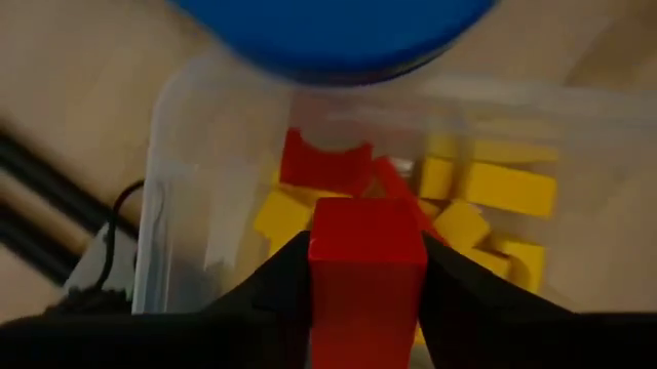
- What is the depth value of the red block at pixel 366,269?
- Looks like 0.080 m.
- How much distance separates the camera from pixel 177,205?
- The depth is 0.263 m.
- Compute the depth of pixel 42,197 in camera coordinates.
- Roughly 0.269 m.
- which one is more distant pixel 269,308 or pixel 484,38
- pixel 484,38
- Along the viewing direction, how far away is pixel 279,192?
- Its depth is about 0.245 m.
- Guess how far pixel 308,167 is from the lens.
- About 0.252 m from the camera.
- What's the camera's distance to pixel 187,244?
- 0.267 m or so.
